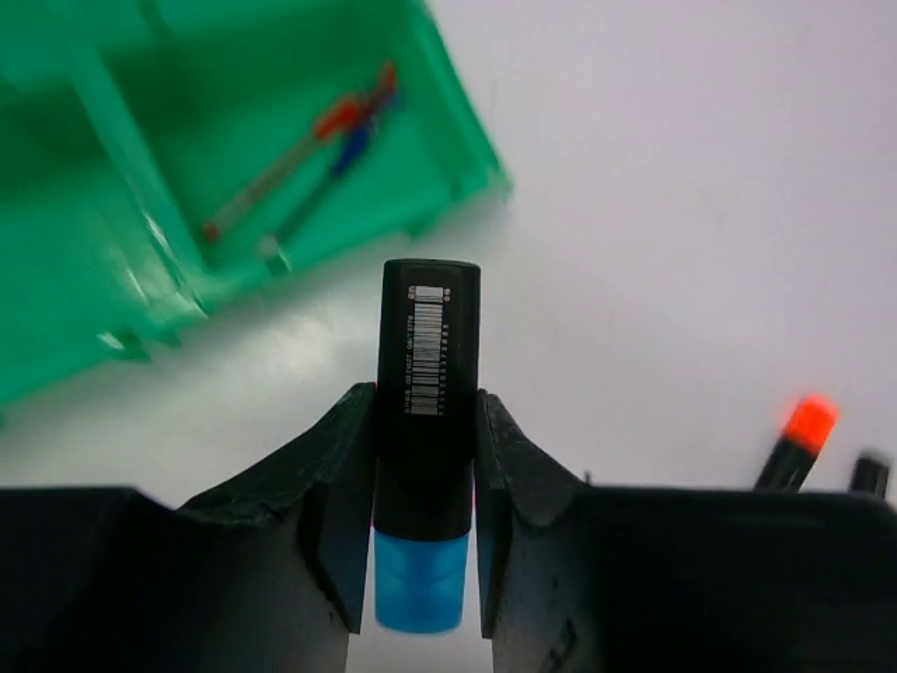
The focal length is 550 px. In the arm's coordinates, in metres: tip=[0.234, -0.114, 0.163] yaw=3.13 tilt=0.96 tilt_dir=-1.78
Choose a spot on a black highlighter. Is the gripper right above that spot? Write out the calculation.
Black highlighter: at (428, 337)
Where the gripper would land: (426, 403)
Gap right in the picture ≈ -0.002 m
Gap up in the picture ≈ 0.017 m
Picture right, in the arm's axes = (cos(yaw), sin(yaw)) = (cos(3.13), sin(3.13)) = (-1.000, 0.012)
Picture up, in the arm's axes = (-sin(yaw), cos(yaw)) = (-0.012, -1.000)
Move = gap right · picture right + gap up · picture up = -0.002 · (-1.000, 0.012) + 0.017 · (-0.012, -1.000) = (0.002, -0.017) m
New position = tip + move = (0.234, -0.114) + (0.002, -0.017) = (0.236, -0.131) m
Length of the move = √(0.002² + (-0.017)²) = 0.017 m
Lined up (within 0.02 m)? 0.017 < 0.02, so yes
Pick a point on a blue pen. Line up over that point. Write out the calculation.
Blue pen: at (356, 145)
Where the gripper would land: (426, 403)
Gap right in the picture ≈ -0.006 m
Gap up in the picture ≈ 0.135 m
Picture right, in the arm's axes = (cos(yaw), sin(yaw)) = (cos(3.13), sin(3.13)) = (-1.000, 0.012)
Picture up, in the arm's axes = (-sin(yaw), cos(yaw)) = (-0.012, -1.000)
Move = gap right · picture right + gap up · picture up = -0.006 · (-1.000, 0.012) + 0.135 · (-0.012, -1.000) = (0.004, -0.135) m
New position = tip + move = (0.234, -0.114) + (0.004, -0.135) = (0.238, -0.249) m
Length of the move = √(0.004² + (-0.135)²) = 0.135 m
Lined up before the move (within 0.02 m)? 0.135 ≥ 0.02, so no
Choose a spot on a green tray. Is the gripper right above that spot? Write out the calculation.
Green tray: at (98, 239)
Where the gripper would land: (426, 403)
Gap right in the picture ≈ -0.133 m
Gap up in the picture ≈ 0.073 m
Picture right, in the arm's axes = (cos(yaw), sin(yaw)) = (cos(3.13), sin(3.13)) = (-1.000, 0.012)
Picture up, in the arm's axes = (-sin(yaw), cos(yaw)) = (-0.012, -1.000)
Move = gap right · picture right + gap up · picture up = -0.133 · (-1.000, 0.012) + 0.073 · (-0.012, -1.000) = (0.132, -0.075) m
New position = tip + move = (0.234, -0.114) + (0.132, -0.075) = (0.366, -0.189) m
Length of the move = √(0.132² + (-0.075)²) = 0.152 m
Lined up (within 0.02 m)? 0.152 ≥ 0.02, so no
